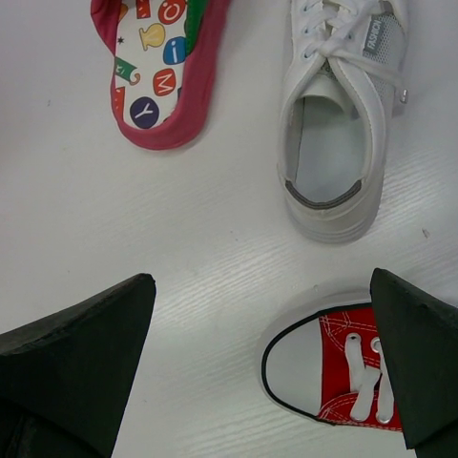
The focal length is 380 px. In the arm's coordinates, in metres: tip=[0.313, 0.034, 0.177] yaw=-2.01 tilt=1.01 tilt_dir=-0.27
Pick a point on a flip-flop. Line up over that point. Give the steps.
Flip-flop: at (163, 42)
Going straight down, the gripper lands at: (318, 278)
Error right in the image ≈ -0.110 m
Error up in the image ≈ 0.186 m
Image right, in the arm's axes = (cos(yaw), sin(yaw)) = (cos(-2.01), sin(-2.01)) = (-0.425, -0.905)
Image up, in the arm's axes = (-sin(yaw), cos(yaw)) = (0.905, -0.425)
Move = error right × image right + error up × image up = -0.110 × (-0.425, -0.905) + 0.186 × (0.905, -0.425) = (0.215, 0.021) m
Goal = tip + move = (0.313, 0.034) + (0.215, 0.021) = (0.528, 0.055) m
Distance to move = √(0.215² + 0.021²) = 0.216 m
Lined up before moving (within 0.02 m)? 0.216 ≥ 0.02, so no
